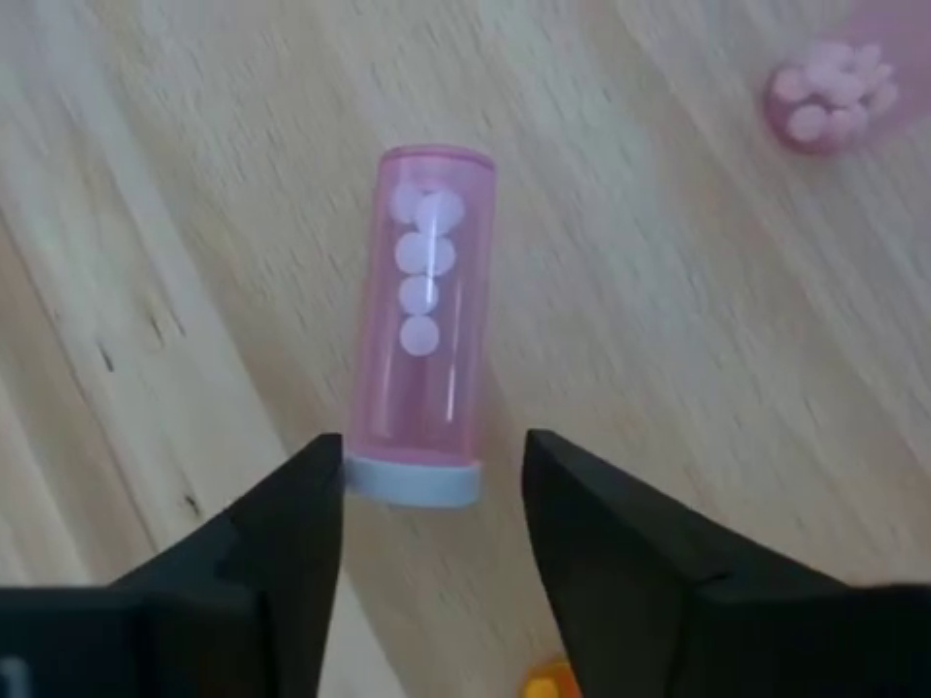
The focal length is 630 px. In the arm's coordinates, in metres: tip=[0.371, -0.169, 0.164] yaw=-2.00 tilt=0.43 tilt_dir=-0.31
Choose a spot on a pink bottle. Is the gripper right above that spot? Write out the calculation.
Pink bottle: at (897, 66)
Where the gripper would land: (434, 451)
Error right in the picture: about 0.089 m
Error up in the picture: about 0.075 m
Picture right, in the arm's axes = (cos(yaw), sin(yaw)) = (cos(-2.00), sin(-2.00)) = (-0.416, -0.909)
Picture up, in the arm's axes = (-sin(yaw), cos(yaw)) = (0.909, -0.416)
Move = error right * picture right + error up * picture up = 0.089 * (-0.416, -0.909) + 0.075 * (0.909, -0.416) = (0.031, -0.112) m
Target = tip + move = (0.371, -0.169) + (0.031, -0.112) = (0.402, -0.281) m
Distance to move = sqrt(0.031^2 + (-0.112)^2) = 0.116 m
Lined up (within 0.02 m)? 0.116 >= 0.02, so no
